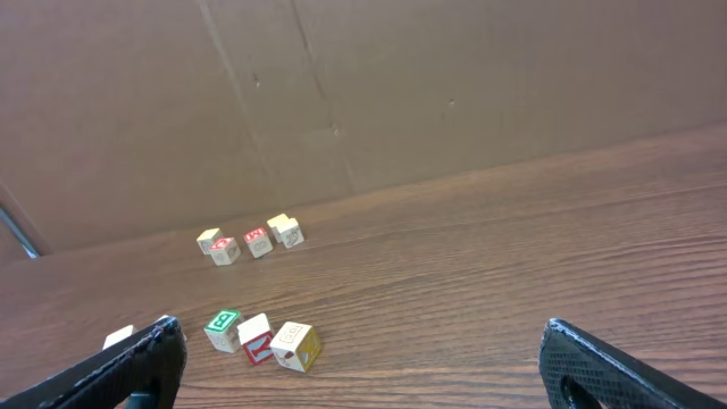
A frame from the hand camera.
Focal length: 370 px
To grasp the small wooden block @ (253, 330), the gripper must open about 3 centimeters.
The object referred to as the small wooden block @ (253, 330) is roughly 4 centimeters long.
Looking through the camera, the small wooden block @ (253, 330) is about 36 centimeters away.
